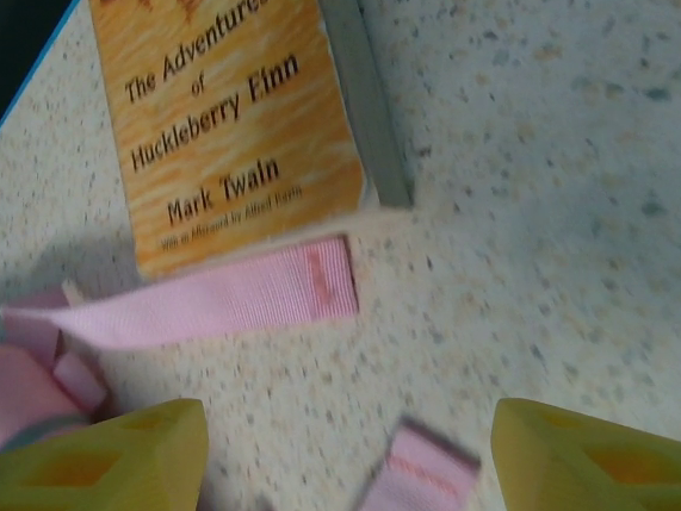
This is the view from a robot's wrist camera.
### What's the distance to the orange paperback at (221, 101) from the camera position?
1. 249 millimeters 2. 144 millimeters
2

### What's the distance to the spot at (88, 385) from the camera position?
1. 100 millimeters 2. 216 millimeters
2

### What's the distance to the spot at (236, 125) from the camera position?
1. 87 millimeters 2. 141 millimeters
2

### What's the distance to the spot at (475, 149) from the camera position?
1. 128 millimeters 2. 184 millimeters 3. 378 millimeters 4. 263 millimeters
1

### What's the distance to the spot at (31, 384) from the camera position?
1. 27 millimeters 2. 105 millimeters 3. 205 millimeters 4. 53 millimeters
3

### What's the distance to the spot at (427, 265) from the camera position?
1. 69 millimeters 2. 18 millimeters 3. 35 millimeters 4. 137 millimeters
4

